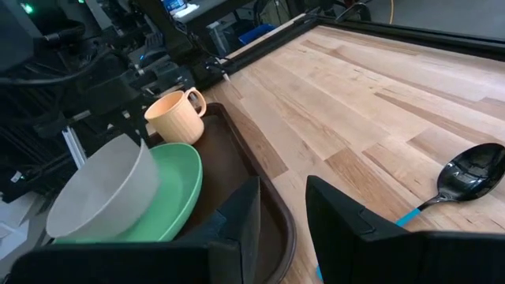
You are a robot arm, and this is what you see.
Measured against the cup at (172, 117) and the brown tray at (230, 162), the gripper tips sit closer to the brown tray.
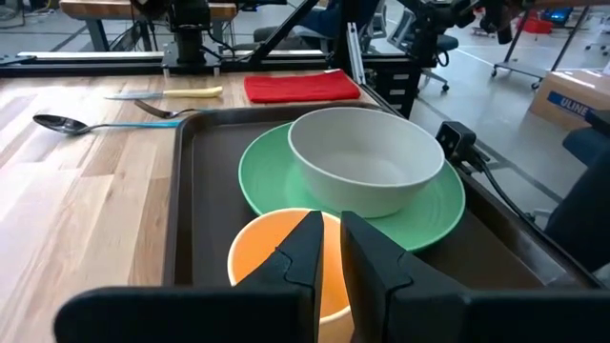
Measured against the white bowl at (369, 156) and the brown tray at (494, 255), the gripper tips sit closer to the brown tray.
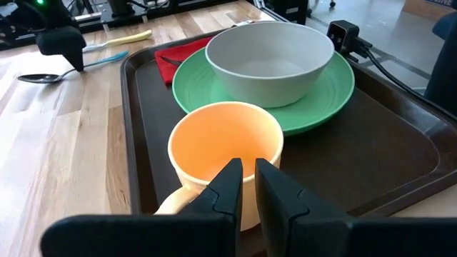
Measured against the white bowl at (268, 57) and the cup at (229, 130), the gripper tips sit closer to the cup.
